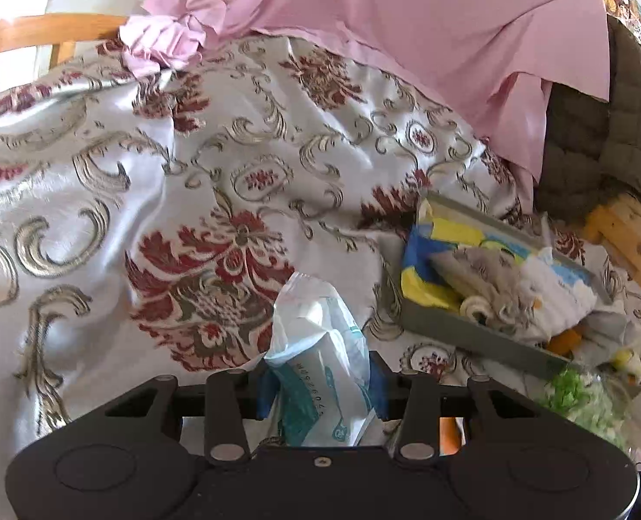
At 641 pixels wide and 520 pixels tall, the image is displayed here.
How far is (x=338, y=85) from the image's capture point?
0.49 m

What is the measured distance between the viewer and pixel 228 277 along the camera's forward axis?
23.7 centimetres

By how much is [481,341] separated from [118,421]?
10.83 inches

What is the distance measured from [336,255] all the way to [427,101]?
1.499ft

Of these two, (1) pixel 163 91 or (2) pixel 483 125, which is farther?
(2) pixel 483 125

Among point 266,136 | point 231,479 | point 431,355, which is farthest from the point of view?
point 266,136

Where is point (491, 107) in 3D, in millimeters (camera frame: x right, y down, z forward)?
(427, -392, 671)

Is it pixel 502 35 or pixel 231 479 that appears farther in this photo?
pixel 502 35

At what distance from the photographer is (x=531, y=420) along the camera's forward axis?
0.06m

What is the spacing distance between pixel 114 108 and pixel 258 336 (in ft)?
0.88

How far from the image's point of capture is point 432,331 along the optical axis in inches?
10.33

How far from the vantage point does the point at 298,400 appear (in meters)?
0.11

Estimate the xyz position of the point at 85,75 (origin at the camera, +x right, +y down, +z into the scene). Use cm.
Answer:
(-28.7, -23.3, 26.9)

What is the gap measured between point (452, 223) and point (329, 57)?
1.259 feet

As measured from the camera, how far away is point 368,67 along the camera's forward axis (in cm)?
54.9

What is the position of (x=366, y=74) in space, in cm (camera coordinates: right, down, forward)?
(8.5, -35.4, 54.0)

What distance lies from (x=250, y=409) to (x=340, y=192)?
32.1cm

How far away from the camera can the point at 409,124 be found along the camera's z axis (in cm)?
50.7

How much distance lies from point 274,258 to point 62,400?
0.621 ft

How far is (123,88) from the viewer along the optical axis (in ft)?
0.94

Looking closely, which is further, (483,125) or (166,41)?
(483,125)

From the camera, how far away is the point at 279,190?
0.36 meters

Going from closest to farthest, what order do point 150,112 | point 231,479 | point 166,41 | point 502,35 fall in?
point 231,479 < point 150,112 < point 166,41 < point 502,35
